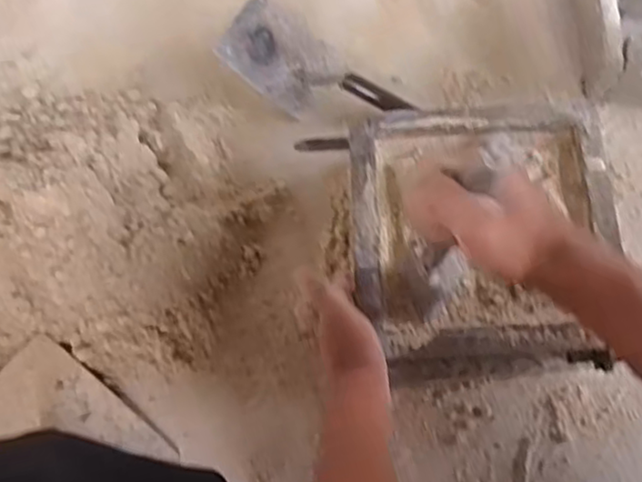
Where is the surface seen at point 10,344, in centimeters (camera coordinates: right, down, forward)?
(-32.2, 10.8, 75.0)

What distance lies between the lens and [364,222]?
0.65m

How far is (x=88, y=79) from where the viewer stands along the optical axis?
35.45 inches

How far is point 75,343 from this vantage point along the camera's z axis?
0.74m

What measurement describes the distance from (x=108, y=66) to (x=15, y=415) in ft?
1.45

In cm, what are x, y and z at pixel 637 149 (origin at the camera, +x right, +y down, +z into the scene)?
(36.9, -10.7, 79.0)

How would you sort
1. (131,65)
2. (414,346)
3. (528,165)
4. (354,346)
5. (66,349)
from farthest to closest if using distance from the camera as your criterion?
(131,65)
(66,349)
(528,165)
(414,346)
(354,346)

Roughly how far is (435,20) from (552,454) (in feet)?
1.77

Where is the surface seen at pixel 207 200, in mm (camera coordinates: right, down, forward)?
(-124, -44, 786)

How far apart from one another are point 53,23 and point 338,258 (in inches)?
20.42

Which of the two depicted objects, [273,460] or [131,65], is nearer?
[273,460]

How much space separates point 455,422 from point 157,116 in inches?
19.17

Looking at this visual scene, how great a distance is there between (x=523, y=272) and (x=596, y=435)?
1.231 ft

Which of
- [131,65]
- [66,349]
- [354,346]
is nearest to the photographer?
[354,346]

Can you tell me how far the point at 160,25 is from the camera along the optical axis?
3.080ft

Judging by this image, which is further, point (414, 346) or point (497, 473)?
point (497, 473)

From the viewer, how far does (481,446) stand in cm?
68.1

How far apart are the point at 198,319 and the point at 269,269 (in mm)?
94

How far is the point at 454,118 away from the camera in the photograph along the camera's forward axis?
684 mm

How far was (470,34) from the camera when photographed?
0.86 metres

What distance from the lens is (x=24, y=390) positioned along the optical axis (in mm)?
727

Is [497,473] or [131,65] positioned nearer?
[497,473]

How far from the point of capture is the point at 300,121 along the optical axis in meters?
0.82
